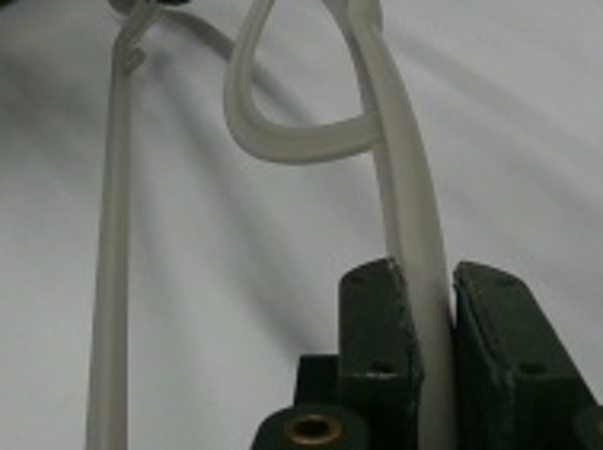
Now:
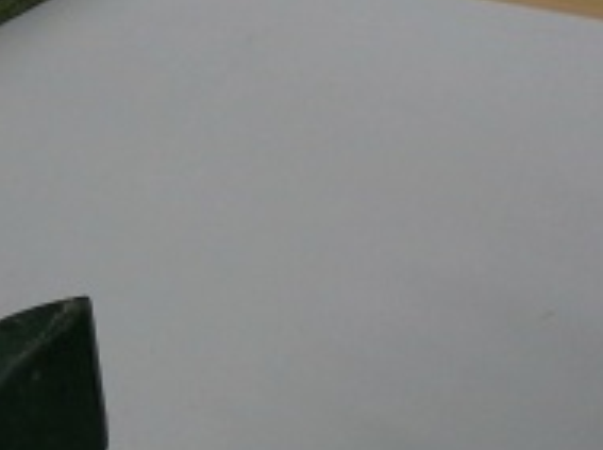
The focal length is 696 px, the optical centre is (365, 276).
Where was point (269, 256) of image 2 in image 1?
[567, 189]
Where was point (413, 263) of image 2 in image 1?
out of view
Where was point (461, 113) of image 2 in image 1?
out of view
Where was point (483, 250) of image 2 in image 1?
out of view
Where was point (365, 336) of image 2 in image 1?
out of view
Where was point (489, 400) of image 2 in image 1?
out of view
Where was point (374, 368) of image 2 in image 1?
out of view
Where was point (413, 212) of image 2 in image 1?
out of view
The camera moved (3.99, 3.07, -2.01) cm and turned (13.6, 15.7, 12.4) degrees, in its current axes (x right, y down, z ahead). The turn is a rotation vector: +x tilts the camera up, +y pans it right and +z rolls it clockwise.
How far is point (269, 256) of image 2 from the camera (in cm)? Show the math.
Same point in image 1: (567, 189)
Lens distortion: small
Corrected for the turn = (567, 189) rotated by (-13.6, -15.7, -12.4) degrees = (366, 335)
Disparity in x = 366 − 269 = 97 px
Pixels from centre = 366 − 365 = 1 px
Depth = (focal length × move right − pixels from centre × move ahead) ÷ disparity = (696 × 3.99 − 1 × (-2.01)) ÷ 97 = (2777.04 − (-2.01)) ÷ 97 = 2779.05 ÷ 97 = 28.7 cm
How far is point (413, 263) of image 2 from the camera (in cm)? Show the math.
Same point in image 1: out of view, so can't triangulate
Depth ≈ 27.4 cm
